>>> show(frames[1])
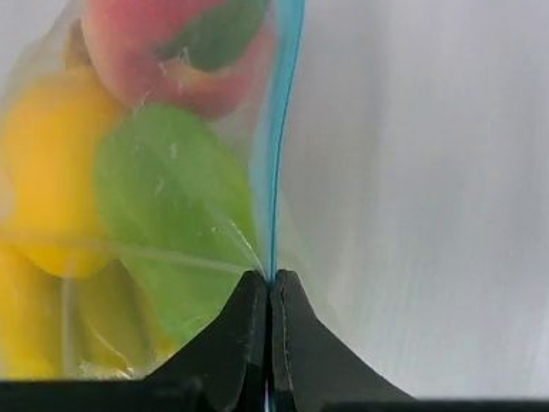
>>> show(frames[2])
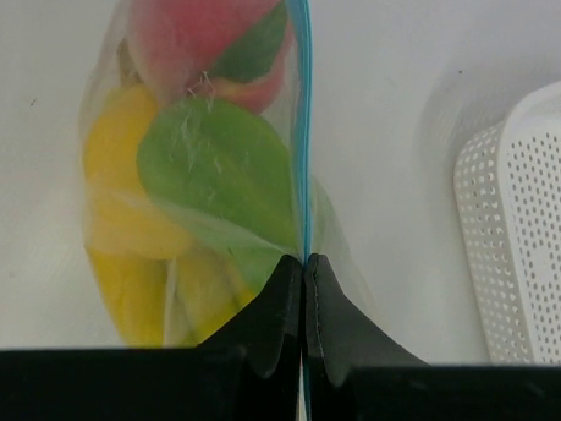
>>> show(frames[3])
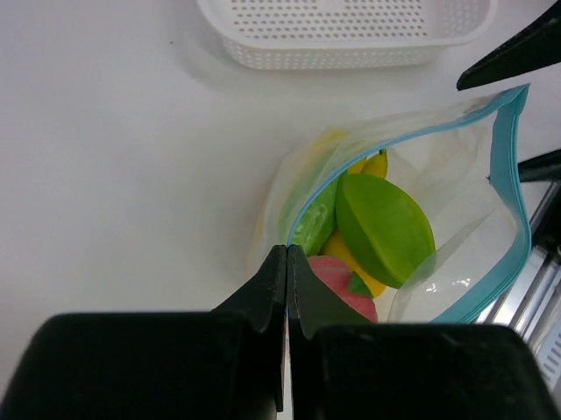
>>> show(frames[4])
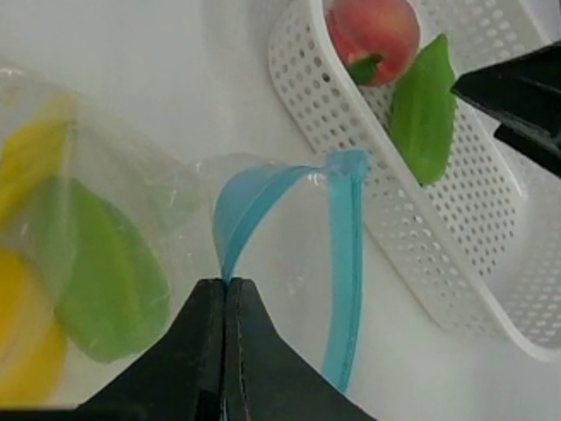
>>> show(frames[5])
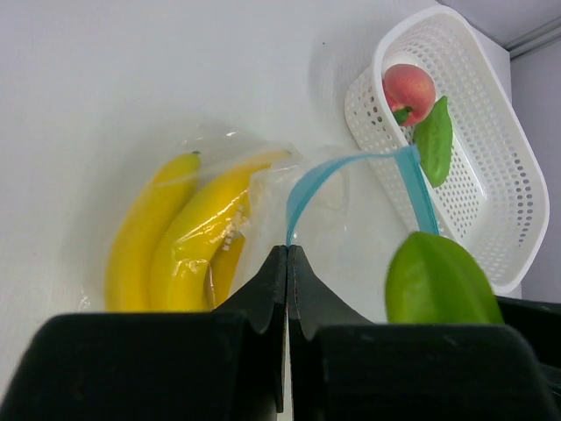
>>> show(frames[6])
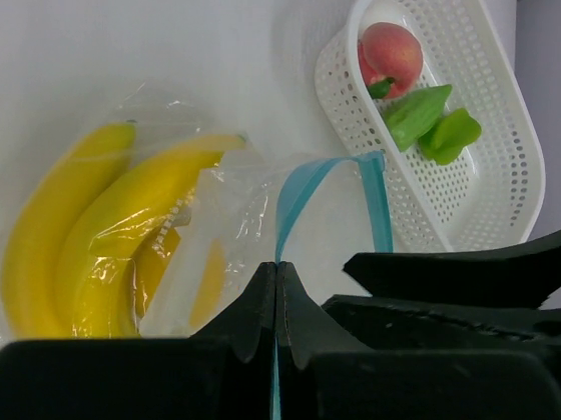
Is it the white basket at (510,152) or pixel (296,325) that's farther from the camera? The white basket at (510,152).
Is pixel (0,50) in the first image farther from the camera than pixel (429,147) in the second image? No.
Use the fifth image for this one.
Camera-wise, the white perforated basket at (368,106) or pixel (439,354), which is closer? Pixel (439,354).
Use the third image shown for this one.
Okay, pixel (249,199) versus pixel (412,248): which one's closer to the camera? Pixel (412,248).
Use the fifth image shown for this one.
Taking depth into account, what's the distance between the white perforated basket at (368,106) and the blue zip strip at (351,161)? 2.9 inches.
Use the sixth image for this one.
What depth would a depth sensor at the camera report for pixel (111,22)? 12.3 inches.
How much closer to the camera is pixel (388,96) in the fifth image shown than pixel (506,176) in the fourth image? 9.1 inches.
